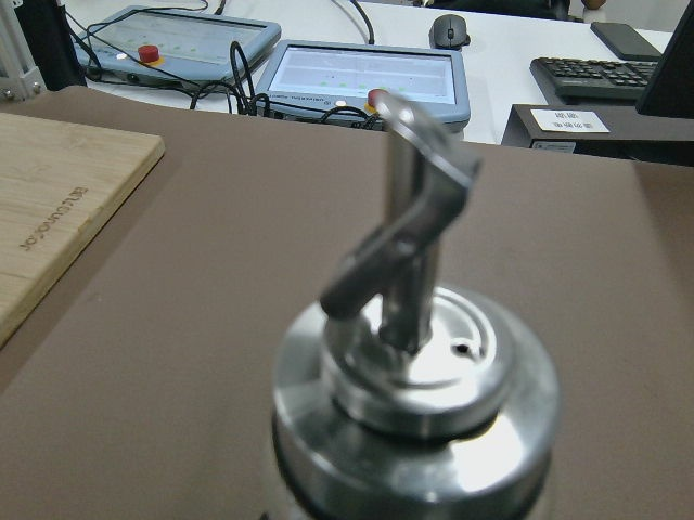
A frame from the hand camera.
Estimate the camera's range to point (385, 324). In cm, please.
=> 14.6
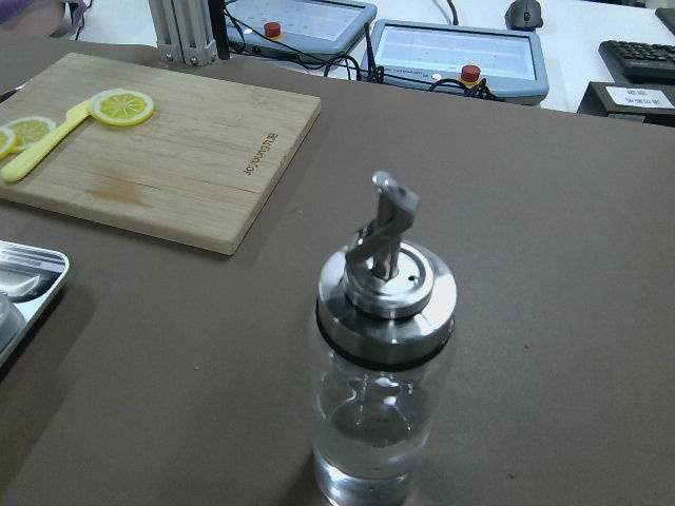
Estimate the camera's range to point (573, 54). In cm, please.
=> 90.2
